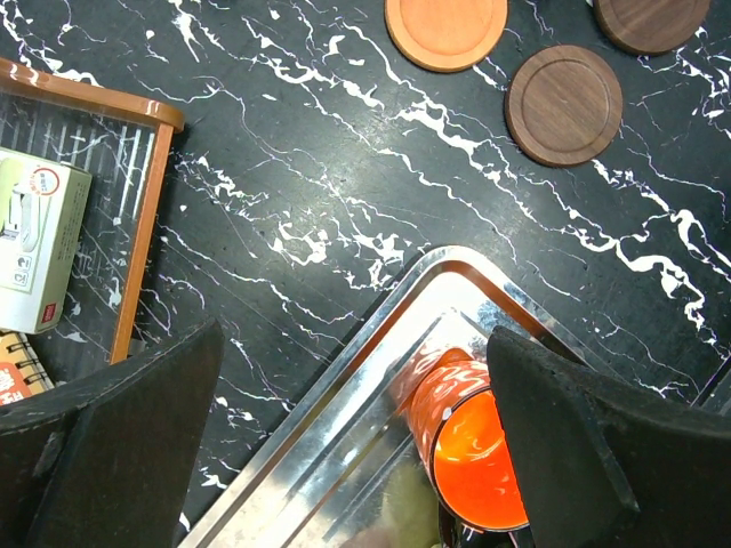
TCP approach offset of the red-orange cup (cm): 3.1
the red-orange cup left or right of hand: right
tool tip to the metal tray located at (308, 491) along axis (cm): 1.3
